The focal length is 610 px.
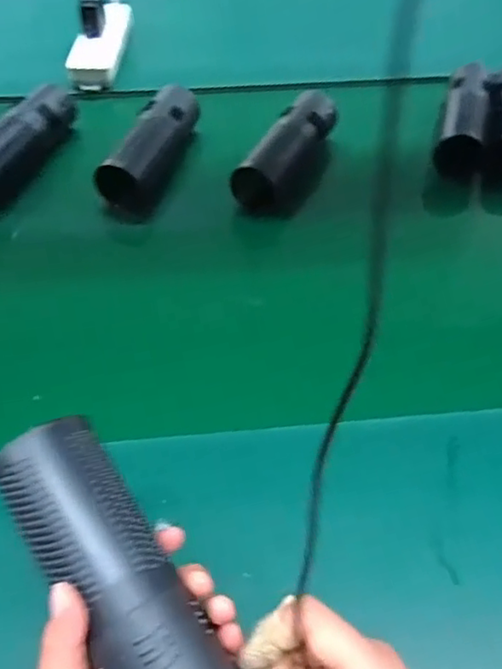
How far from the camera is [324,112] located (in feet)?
2.272

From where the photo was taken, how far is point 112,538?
0.280 meters

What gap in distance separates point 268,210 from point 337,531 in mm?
361

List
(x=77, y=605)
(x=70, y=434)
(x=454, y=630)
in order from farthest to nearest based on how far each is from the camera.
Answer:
(x=454, y=630)
(x=70, y=434)
(x=77, y=605)

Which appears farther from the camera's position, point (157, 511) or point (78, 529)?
point (157, 511)

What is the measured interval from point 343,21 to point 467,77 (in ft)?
2.187

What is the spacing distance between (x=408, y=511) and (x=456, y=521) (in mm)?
38

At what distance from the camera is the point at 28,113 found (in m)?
0.682

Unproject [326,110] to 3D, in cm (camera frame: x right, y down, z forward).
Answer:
(8.5, -25.3, 69.5)

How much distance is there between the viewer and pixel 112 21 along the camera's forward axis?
86.5 cm

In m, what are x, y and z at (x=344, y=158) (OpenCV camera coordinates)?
(0.114, -0.214, 0.749)

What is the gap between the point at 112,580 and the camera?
0.886 feet

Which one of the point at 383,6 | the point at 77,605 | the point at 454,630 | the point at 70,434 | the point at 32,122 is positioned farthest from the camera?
the point at 383,6

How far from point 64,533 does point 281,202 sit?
46.1cm

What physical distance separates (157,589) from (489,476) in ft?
0.941

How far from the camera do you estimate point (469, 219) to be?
29.84 inches

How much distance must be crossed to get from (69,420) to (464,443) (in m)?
0.297

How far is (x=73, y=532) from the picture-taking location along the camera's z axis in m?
0.278

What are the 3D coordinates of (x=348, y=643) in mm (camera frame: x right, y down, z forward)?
(43, 137, 273)

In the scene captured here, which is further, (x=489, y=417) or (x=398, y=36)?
(x=398, y=36)

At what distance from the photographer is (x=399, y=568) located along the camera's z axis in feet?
1.350

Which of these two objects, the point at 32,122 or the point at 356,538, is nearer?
the point at 356,538

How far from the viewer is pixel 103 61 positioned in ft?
2.633
